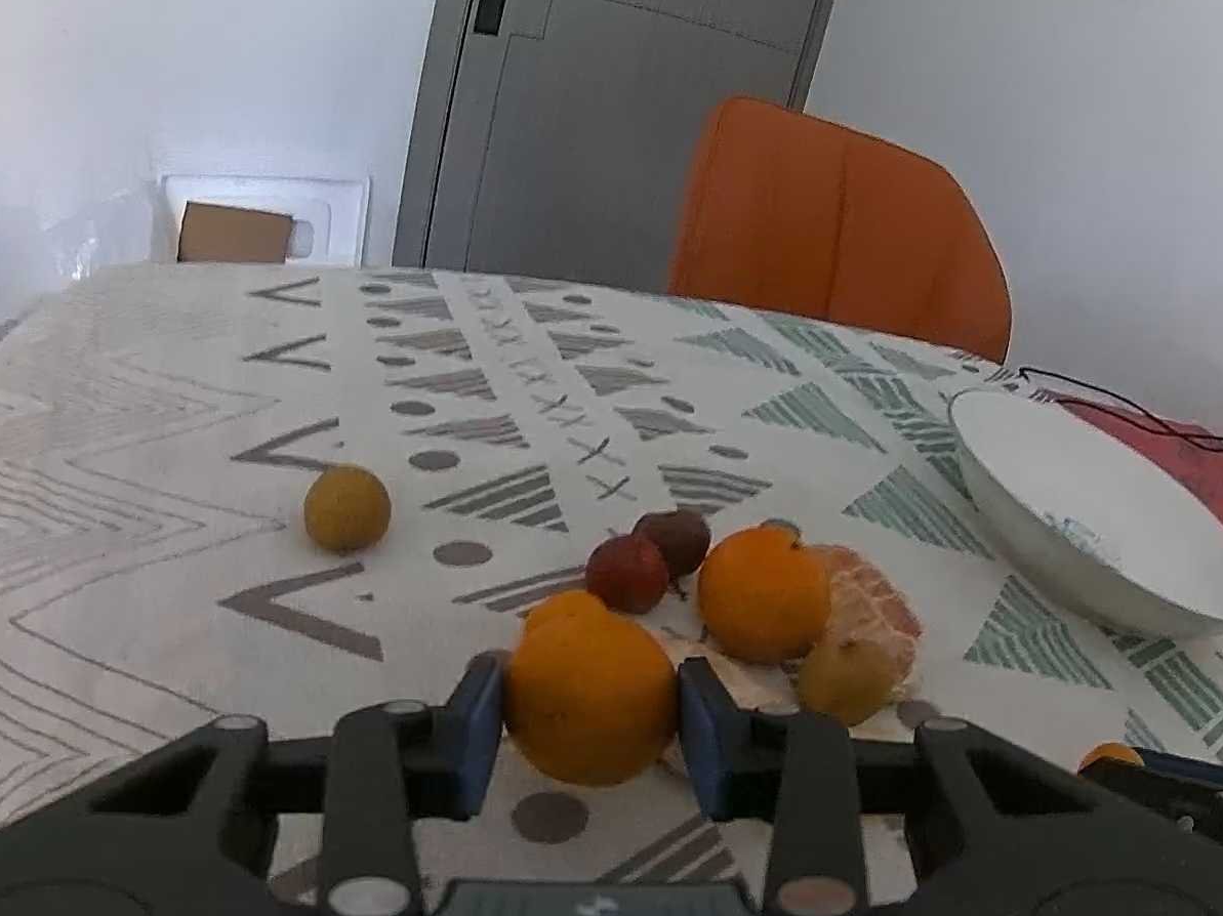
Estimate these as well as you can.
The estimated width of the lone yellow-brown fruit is 2.7 cm.
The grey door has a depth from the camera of 144.0 cm.
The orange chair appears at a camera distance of 80.8 cm.
